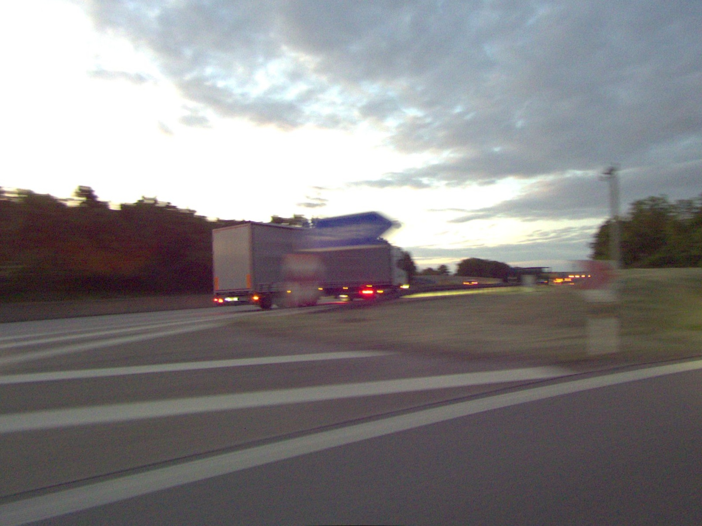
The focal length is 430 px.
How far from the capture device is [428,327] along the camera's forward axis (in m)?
10.8

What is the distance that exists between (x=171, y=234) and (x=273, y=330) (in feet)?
182

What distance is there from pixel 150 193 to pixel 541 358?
68.2m

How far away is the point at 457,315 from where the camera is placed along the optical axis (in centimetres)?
1320

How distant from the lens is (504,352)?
7.38m

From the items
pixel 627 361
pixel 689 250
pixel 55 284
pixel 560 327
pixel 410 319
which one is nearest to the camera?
pixel 627 361

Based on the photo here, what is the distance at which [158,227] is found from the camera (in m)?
59.3

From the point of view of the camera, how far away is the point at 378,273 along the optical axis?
2909 centimetres

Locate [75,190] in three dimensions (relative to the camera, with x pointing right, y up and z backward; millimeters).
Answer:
(-35564, 8965, -56530)

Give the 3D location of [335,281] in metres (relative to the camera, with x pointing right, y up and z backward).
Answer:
(-0.86, -1.00, -24.57)

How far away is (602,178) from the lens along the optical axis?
35447 millimetres

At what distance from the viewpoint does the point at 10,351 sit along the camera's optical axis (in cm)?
768

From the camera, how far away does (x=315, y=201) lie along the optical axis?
1283cm

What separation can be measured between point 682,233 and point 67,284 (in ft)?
305

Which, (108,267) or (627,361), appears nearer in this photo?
(627,361)

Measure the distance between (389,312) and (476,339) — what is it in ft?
18.8

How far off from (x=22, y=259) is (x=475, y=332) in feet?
172

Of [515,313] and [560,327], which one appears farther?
[515,313]

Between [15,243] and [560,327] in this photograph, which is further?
[15,243]

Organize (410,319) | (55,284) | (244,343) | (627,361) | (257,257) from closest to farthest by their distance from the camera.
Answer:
(627,361) → (244,343) → (410,319) → (257,257) → (55,284)

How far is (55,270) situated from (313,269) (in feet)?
161

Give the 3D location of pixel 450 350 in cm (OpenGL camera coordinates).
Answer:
(171, -143, -734)

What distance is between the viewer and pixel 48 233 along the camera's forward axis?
4929cm
